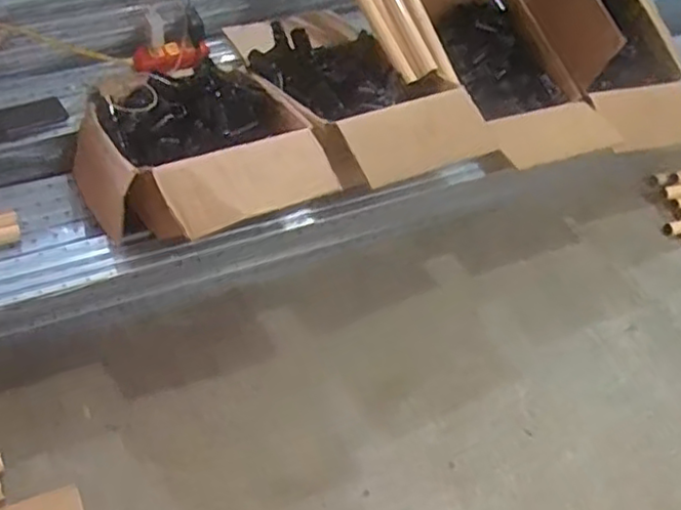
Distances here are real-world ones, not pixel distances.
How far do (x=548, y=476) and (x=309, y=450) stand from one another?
0.366 m

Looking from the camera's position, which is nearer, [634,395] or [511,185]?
[634,395]

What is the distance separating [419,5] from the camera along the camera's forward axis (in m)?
1.366

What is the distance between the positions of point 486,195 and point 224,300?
0.606 meters

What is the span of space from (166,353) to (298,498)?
31.1 centimetres

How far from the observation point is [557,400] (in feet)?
4.006

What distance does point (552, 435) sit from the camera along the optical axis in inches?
46.14

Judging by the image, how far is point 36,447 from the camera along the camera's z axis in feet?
3.455

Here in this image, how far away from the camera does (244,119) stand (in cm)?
120.0

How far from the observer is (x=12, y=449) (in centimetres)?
104.3

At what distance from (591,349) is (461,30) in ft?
2.280

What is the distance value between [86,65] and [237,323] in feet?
2.024

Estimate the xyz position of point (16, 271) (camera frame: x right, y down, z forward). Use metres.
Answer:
(-0.473, 0.025, 1.012)

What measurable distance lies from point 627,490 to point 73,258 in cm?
91.1

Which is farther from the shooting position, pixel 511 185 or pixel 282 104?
pixel 511 185

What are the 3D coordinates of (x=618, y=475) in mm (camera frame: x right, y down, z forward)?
(427, 341, 1147)

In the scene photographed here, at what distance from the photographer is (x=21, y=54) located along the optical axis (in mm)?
1309

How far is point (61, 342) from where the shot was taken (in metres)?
1.083

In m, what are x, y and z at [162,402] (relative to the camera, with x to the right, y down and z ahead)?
(-0.276, 0.230, 1.094)

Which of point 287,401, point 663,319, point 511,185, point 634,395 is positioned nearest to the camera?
point 287,401

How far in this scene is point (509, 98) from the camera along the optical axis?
151.6 cm

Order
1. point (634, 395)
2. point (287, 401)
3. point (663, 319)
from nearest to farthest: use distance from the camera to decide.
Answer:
point (287, 401), point (634, 395), point (663, 319)
